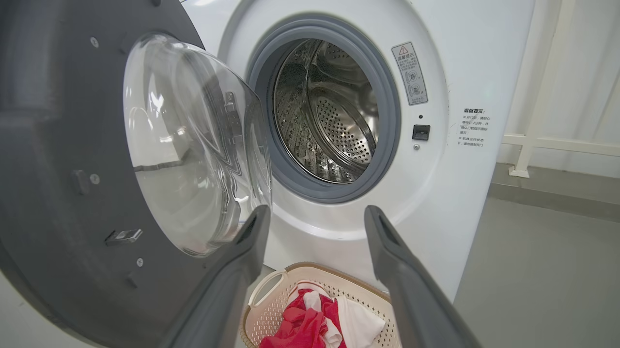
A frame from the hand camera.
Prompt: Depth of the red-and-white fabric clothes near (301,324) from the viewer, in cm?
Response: The red-and-white fabric clothes near (301,324) is at a depth of 46.7 cm.

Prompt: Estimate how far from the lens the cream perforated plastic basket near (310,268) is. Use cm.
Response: In this image, the depth of the cream perforated plastic basket near (310,268) is roughly 58.3 cm.

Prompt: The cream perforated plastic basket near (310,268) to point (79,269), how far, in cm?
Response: The distance from the cream perforated plastic basket near (310,268) to point (79,269) is 47.8 cm.

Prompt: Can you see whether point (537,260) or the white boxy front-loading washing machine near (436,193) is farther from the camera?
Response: Of the pair point (537,260) and the white boxy front-loading washing machine near (436,193), the one farther out is point (537,260).

